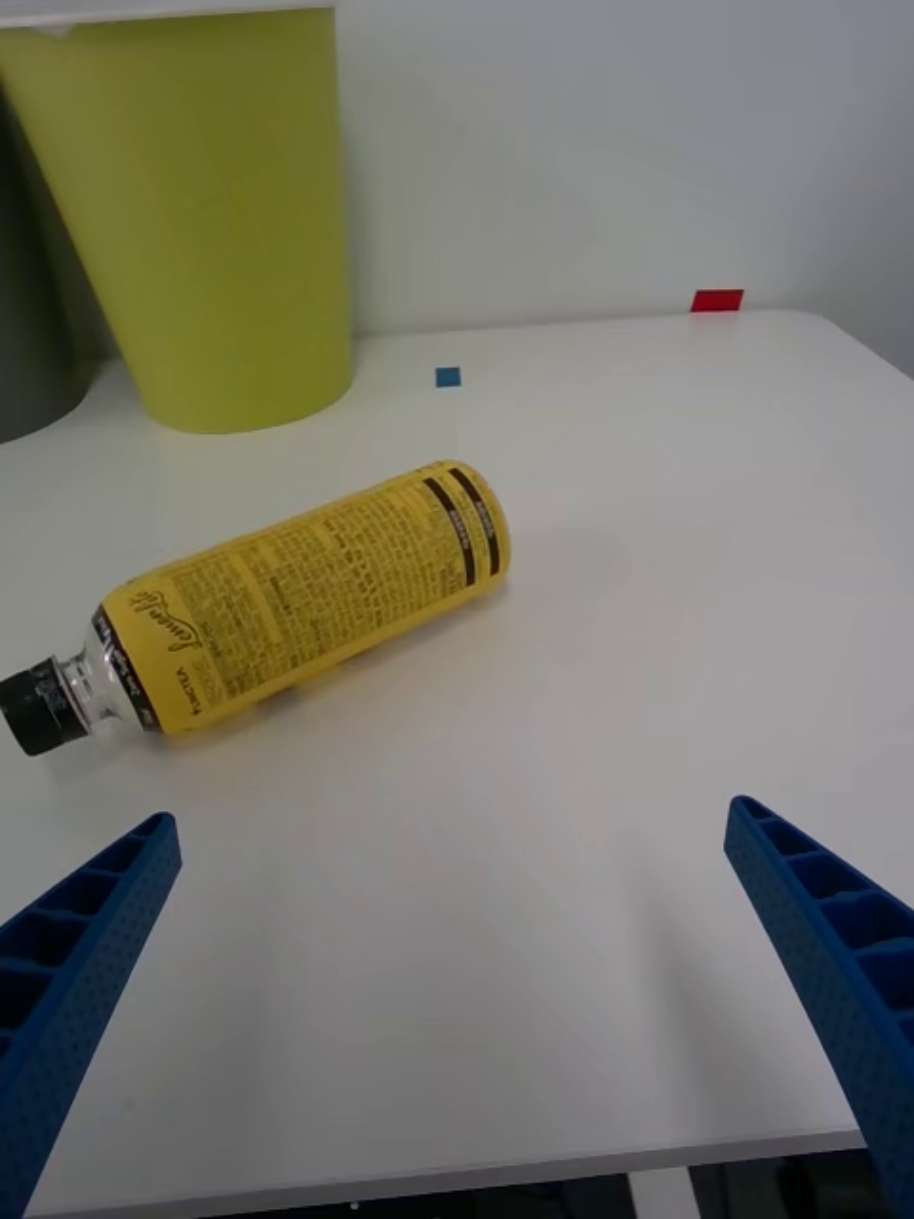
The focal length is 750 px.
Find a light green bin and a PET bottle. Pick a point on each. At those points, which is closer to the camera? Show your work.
Light green bin: pixel (200, 200), depth: about 41.4 cm
PET bottle: pixel (305, 593), depth: about 28.6 cm
Comparison: 28.6 < 41.4
Closer to the camera: PET bottle
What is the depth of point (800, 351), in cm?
58.8
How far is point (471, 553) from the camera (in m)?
0.319
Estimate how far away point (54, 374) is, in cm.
53.3
